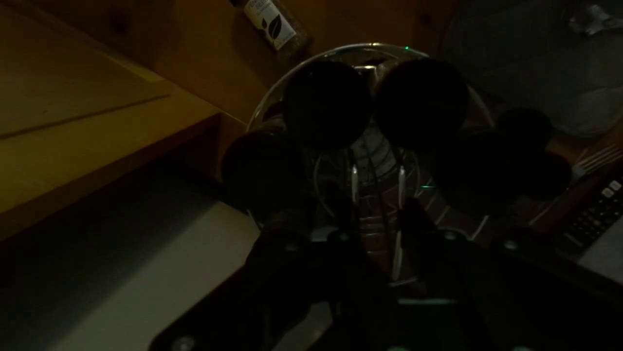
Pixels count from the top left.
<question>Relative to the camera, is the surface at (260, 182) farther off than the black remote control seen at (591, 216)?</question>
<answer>No.</answer>
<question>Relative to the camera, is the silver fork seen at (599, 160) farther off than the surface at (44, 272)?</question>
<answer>Yes.</answer>
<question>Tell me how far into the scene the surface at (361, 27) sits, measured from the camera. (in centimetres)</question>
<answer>The camera is separated from the surface at (361, 27) by 38.3 cm.</answer>
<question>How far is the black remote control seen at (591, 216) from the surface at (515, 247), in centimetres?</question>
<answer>The 3D distance between the black remote control seen at (591, 216) and the surface at (515, 247) comes to 36.6 cm.</answer>
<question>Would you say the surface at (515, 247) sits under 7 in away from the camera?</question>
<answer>Yes.</answer>
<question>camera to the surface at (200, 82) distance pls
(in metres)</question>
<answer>The surface at (200, 82) is at a depth of 0.419 m.</answer>
